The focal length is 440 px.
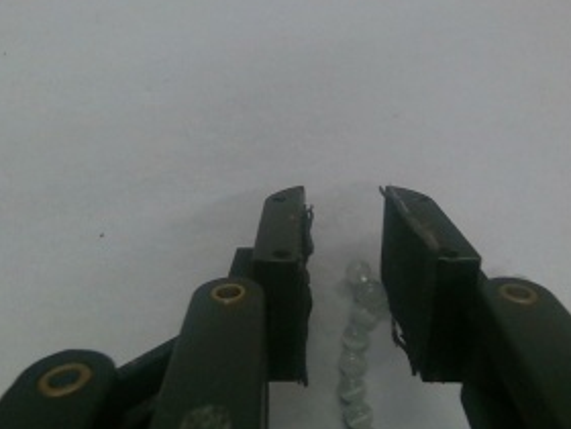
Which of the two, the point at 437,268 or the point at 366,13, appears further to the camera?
the point at 366,13

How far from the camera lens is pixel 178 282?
0.366 feet

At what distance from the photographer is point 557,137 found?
0.425ft

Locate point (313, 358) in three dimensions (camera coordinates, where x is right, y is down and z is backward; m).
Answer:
(0.007, 0.034, -0.105)

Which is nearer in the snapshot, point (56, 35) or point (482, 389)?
point (482, 389)

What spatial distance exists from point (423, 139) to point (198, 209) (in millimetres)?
67

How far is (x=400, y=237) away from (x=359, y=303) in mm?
29

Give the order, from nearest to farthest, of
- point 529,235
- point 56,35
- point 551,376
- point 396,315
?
point 551,376, point 396,315, point 529,235, point 56,35

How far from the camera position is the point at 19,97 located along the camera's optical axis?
5.25 inches

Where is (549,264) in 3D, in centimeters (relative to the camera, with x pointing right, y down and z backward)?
(7.0, 1.3, -11.4)

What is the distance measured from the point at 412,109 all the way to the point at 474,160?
2.4 centimetres

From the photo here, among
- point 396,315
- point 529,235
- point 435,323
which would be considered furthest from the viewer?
point 529,235

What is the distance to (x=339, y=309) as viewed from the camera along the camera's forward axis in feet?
0.358

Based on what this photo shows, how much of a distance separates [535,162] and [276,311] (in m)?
0.095

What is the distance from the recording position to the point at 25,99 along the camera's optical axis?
0.133m

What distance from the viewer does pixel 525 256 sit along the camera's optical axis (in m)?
0.115

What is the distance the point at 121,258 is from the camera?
0.374 feet

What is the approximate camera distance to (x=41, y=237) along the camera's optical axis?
0.381ft

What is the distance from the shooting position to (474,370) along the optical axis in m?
0.071

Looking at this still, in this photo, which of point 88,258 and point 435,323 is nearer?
point 435,323

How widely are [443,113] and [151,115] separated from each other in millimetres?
87

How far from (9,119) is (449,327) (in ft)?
0.427

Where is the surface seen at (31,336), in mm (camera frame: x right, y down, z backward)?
(-60, 29, -106)
